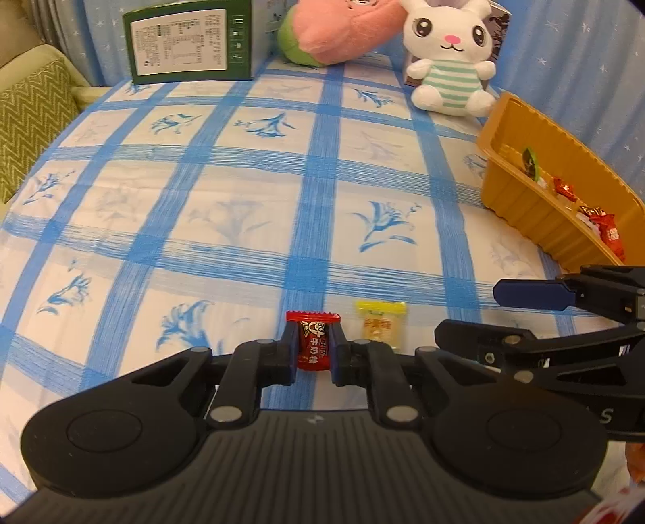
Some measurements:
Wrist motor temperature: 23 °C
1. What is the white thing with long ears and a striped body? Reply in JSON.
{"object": "rabbit plush"}
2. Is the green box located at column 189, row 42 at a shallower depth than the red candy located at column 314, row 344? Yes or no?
No.
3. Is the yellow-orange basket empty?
No, it has a few wrapped candies in it.
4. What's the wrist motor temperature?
23 °C
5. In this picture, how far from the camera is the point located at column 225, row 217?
Roughly 223 millimetres.
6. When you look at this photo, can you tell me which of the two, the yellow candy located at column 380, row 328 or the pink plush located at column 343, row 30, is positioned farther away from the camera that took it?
The pink plush.
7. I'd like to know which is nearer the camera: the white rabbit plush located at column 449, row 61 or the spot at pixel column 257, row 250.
The spot at pixel column 257, row 250.
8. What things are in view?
Plush toys, wrapped candies, a basket, a box, a tablecloth and grippers
